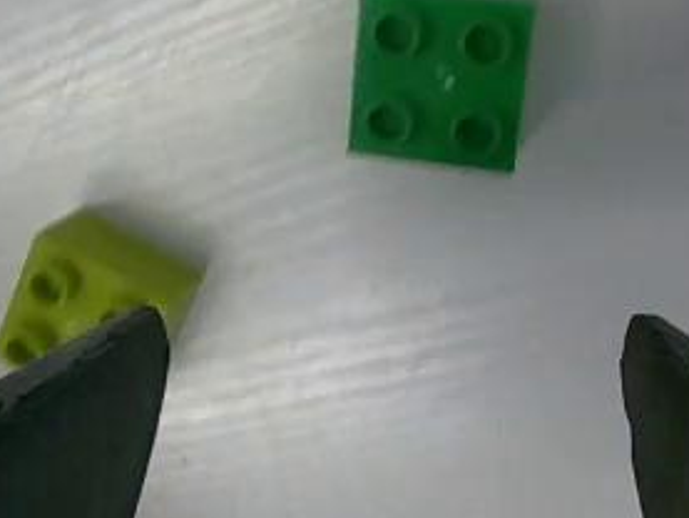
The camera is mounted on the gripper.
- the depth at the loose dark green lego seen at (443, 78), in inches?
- 7 inches
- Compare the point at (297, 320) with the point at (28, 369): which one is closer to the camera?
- the point at (28, 369)
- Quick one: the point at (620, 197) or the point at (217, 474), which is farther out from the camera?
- the point at (217, 474)
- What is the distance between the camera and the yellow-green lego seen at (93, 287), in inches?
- 8 inches
